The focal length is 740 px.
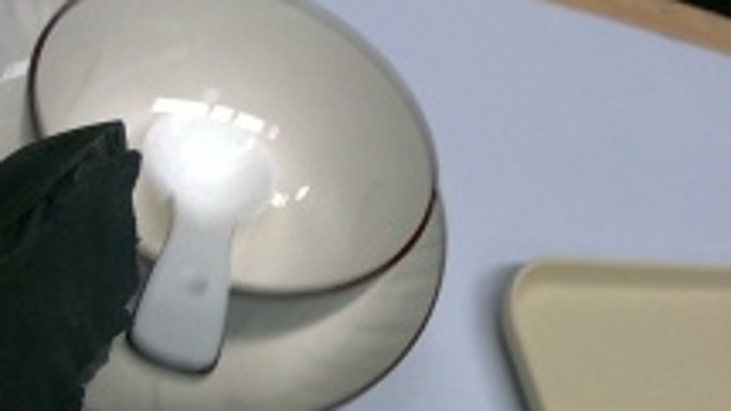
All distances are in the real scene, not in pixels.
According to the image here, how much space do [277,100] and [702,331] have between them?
230 millimetres

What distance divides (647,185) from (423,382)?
0.211m

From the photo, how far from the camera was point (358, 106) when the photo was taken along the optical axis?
243 millimetres

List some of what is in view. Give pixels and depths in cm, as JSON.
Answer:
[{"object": "bowl", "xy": [324, 134], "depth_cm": 25.0}, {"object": "white spoon", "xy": [188, 273], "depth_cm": 15.8}]

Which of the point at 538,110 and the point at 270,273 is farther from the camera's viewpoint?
the point at 538,110

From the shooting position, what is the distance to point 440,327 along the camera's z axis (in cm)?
28.0

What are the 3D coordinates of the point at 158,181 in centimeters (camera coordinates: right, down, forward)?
(-6.5, -0.8, 23.6)

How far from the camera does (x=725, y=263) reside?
39.4 centimetres

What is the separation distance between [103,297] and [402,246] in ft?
0.394

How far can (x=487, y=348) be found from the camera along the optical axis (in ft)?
0.933

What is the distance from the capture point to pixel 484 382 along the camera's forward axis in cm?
27.4

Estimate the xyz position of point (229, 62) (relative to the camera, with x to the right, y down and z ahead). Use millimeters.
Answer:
(-45, -47, 242)

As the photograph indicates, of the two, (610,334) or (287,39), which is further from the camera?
(610,334)

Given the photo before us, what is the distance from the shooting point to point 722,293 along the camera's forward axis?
369mm

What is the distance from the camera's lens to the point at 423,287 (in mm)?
252

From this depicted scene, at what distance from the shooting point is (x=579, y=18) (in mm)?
499

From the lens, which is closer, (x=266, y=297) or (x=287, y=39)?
(x=266, y=297)

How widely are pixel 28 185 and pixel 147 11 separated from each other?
0.157 m
